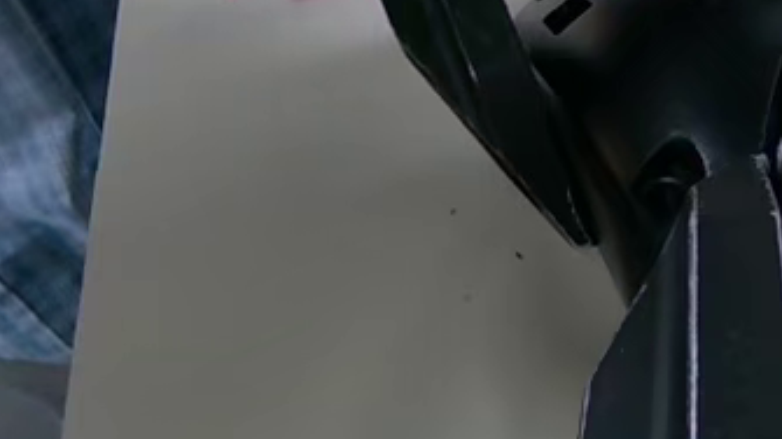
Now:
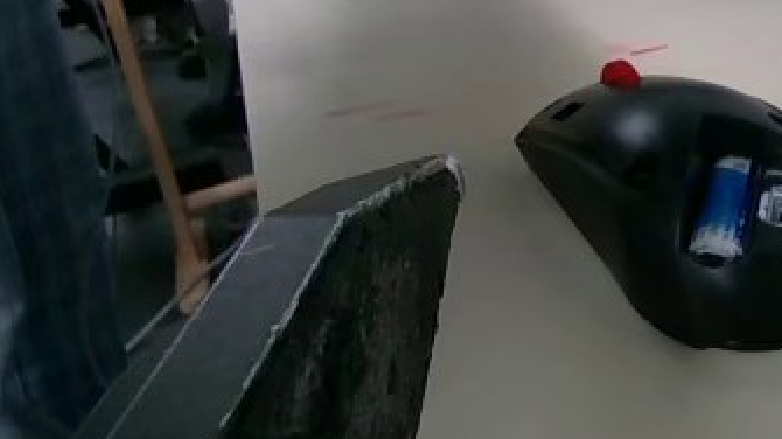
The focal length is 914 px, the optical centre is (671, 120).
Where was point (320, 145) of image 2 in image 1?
[214, 45]
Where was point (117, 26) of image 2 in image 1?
out of view
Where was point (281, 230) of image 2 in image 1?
on the gripper
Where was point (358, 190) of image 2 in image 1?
on the gripper
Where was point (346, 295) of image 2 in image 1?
on the gripper
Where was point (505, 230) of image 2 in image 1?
[464, 218]
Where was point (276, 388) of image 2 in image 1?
on the gripper
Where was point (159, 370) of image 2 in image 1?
on the gripper
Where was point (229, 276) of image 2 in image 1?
on the gripper
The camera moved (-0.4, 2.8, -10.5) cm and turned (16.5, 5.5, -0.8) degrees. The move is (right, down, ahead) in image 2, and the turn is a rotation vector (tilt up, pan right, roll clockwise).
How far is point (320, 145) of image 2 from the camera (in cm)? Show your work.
In image 1: (214, 45)
Lens distortion: small
Without the rotation = (214, 45) rotated by (-16.5, -5.5, 0.8) degrees = (88, 307)
Disparity in x = 88 - 320 = -232 px
Pixels from centre = 88 - 671 = -583 px
Depth = (focal length * move right - pixels from centre * move ahead) / disparity = (914 * (-0.4) - (-583) * (-10.5)) / (-232) = (-365.6 - 6121.5) / (-232) = -6487.1 / (-232) = 28.0 cm
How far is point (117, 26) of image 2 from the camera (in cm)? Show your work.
In image 1: out of view, so can't triangulate
Depth: about 117.0 cm
